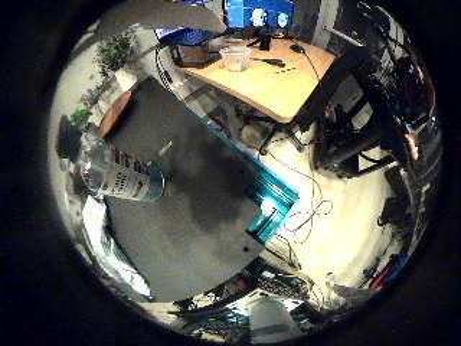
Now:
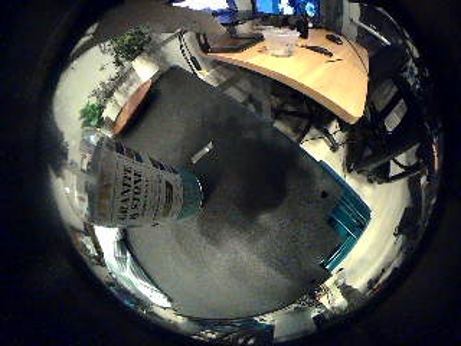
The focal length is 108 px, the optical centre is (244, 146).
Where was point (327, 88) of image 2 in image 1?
[268, 97]
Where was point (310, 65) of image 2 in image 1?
[259, 77]
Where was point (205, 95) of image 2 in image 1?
[170, 107]
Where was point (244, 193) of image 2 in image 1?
[189, 175]
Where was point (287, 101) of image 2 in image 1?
hidden
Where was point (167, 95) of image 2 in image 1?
[143, 106]
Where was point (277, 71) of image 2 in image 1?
[227, 85]
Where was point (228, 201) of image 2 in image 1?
[179, 180]
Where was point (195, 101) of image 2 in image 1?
[163, 112]
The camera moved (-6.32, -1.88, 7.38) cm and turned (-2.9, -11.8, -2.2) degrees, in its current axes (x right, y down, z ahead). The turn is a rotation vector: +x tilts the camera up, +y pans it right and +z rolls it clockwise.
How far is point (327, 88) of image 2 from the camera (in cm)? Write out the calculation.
In image 1: (268, 97)
Lens distortion: too large to triangulate
Depth by eye ≈ 18.4 cm
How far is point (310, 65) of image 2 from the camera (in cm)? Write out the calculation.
In image 1: (259, 77)
Lens distortion: too large to triangulate
Depth by eye ≈ 23.0 cm
